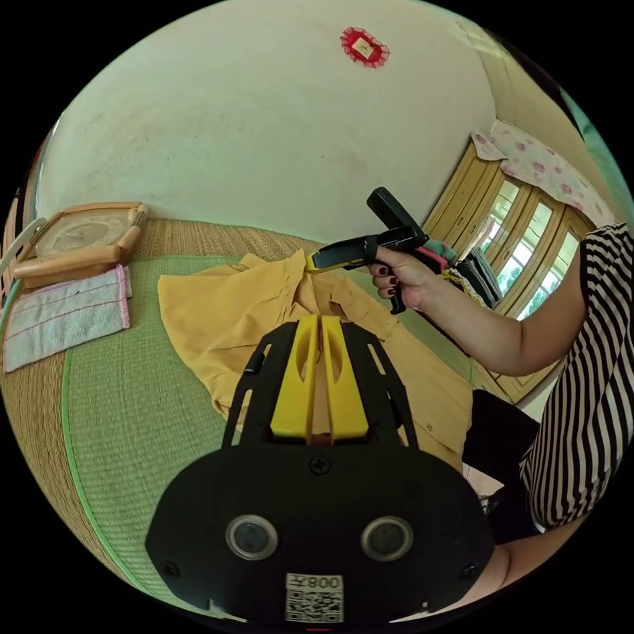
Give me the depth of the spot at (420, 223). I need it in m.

1.726

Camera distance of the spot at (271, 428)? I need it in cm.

6.2

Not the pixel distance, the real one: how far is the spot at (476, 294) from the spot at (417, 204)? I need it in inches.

45.6

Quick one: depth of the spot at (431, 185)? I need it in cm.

137.4

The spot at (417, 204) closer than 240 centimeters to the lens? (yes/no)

Yes.

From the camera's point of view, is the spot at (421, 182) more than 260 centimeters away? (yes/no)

No.

